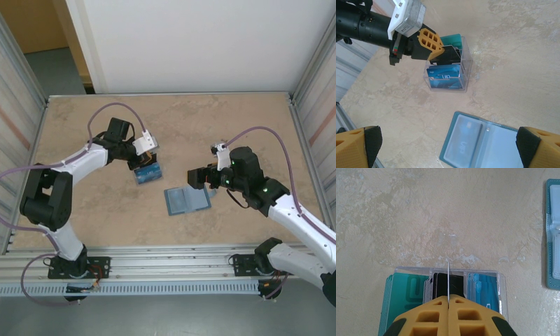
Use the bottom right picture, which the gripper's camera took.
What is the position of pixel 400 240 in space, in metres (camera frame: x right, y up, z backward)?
(-0.071, 0.017, -0.210)

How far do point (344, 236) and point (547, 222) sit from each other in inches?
12.22

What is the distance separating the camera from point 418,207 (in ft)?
0.729

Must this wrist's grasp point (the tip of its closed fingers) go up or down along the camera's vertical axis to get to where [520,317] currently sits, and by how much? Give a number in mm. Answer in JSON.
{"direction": "down", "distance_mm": 45}

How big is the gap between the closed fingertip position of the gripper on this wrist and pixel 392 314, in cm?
5.4

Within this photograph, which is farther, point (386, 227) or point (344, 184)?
point (344, 184)

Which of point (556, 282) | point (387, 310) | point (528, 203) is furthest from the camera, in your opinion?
point (528, 203)

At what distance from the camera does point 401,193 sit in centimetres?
23.4

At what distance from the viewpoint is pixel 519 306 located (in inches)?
6.45

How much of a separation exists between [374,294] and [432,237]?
0.115 m

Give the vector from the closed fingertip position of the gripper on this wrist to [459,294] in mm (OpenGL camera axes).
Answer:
(11, -8, -39)

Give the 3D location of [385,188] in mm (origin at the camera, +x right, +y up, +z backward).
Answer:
(-110, 112, -243)

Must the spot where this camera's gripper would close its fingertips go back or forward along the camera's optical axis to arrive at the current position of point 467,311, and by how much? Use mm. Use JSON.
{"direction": "back", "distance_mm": 23}

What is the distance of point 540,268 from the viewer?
173mm

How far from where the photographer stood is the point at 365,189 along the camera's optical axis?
0.249 meters

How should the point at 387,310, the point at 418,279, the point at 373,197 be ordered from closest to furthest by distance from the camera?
the point at 387,310
the point at 418,279
the point at 373,197

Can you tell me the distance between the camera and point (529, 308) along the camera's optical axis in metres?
0.162

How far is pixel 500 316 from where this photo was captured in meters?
0.063

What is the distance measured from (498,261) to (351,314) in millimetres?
216

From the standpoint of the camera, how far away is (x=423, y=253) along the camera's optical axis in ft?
0.652

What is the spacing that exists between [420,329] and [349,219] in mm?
252

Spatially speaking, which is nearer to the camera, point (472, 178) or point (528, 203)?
point (528, 203)

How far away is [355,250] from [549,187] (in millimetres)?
310

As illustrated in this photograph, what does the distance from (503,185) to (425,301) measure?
0.205m

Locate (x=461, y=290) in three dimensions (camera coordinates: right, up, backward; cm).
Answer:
(1.4, -3.8, -13.3)

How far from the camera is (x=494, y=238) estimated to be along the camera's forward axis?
19.2cm
